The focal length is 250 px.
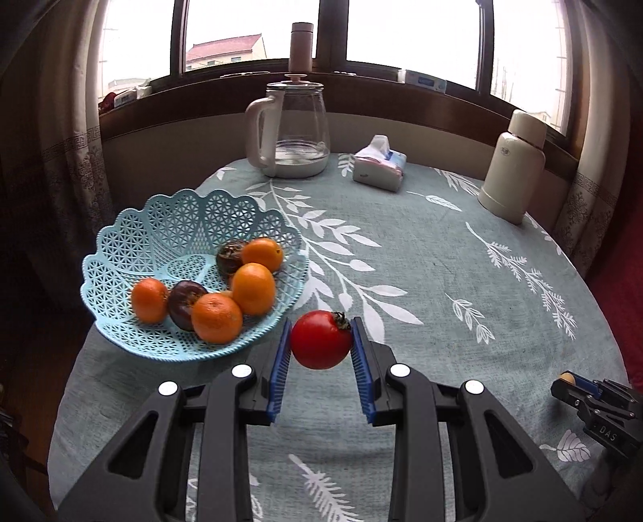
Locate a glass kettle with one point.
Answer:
[293, 133]

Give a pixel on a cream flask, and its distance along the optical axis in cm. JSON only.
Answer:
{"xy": [512, 169], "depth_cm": 36.2}

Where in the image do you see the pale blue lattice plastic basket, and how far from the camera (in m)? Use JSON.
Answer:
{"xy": [132, 225], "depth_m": 0.213}

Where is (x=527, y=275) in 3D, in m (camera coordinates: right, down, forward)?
(0.325, 0.019, 0.284)

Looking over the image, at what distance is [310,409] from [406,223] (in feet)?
0.96

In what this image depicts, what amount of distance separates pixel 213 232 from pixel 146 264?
0.294 ft

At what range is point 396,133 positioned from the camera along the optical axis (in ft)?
1.96

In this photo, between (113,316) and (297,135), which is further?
(297,135)

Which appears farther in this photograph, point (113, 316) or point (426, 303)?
point (426, 303)

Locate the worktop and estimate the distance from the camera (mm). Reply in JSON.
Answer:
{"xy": [441, 288], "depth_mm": 258}

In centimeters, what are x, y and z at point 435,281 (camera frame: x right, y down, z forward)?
(13.6, 2.2, 26.6)

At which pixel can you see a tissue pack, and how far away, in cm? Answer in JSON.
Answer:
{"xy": [379, 166], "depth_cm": 42.3}

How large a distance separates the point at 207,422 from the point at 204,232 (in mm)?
257

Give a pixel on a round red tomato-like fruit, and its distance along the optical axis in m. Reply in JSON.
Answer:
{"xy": [320, 340], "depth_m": 0.105}

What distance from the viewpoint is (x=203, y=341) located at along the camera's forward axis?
17.9 centimetres

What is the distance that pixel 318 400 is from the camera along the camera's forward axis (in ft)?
0.53

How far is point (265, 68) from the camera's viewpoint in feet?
1.90

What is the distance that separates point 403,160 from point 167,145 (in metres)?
0.70

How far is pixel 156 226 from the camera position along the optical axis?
0.786 feet

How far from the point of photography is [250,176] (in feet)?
1.46

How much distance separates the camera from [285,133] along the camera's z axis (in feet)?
1.37

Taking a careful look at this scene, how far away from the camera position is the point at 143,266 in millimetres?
217
